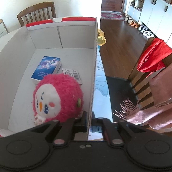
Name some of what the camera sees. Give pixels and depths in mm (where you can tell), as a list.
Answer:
- blue packet (47, 68): 222 mm
- plush (57, 98): 129 mm
- barcode tag (72, 74)

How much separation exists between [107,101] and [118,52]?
52.90 inches

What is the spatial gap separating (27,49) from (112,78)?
20.58 inches

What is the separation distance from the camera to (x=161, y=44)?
298 millimetres

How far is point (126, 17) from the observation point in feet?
6.38

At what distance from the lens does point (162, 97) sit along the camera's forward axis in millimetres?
326

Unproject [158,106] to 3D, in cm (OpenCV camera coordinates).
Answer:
(32.0, 8.9, 34.3)

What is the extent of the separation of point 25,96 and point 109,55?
1.30 m

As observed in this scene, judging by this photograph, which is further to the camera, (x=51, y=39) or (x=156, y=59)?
(x=156, y=59)

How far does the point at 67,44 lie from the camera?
281 mm

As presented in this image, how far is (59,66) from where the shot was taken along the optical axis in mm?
246

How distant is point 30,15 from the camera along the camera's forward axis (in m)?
0.80

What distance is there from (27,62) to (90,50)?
0.20 m

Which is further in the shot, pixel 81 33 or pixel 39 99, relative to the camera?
pixel 81 33

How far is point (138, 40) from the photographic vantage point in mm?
1560

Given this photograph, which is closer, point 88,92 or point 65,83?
point 65,83

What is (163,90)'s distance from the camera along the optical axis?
1.049 feet

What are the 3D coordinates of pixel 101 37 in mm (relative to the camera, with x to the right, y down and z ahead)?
(179, -575, 1062)
